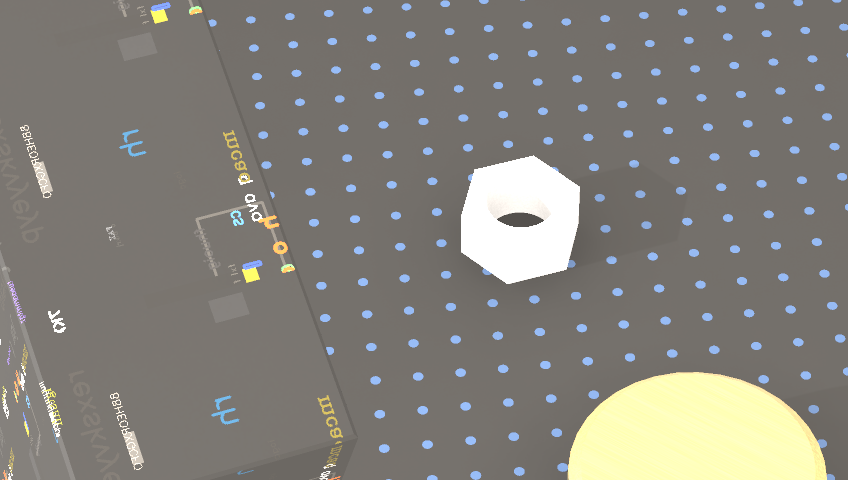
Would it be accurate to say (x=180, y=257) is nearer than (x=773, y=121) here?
Yes

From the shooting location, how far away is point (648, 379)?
1149mm

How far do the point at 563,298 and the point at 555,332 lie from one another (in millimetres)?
16

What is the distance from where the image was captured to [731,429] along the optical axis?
1132mm

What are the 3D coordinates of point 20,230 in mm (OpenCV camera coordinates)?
(-82, -2, 692)

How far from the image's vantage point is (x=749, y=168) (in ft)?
4.11

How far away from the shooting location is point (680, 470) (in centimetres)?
112.1

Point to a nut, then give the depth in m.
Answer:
(516, 196), 1.234 m

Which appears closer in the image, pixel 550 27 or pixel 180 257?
pixel 180 257

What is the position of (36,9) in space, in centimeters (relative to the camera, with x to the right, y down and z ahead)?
(-8.1, -4.8, 71.3)

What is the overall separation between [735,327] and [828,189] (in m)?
0.07

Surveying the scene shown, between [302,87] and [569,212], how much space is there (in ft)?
0.42

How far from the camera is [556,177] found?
122.4 cm

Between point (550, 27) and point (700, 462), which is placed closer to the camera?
point (700, 462)

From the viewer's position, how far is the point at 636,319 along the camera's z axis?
3.963 ft

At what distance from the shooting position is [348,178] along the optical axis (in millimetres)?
1252

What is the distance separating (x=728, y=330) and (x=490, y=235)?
0.09 metres

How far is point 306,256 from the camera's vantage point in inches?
48.34
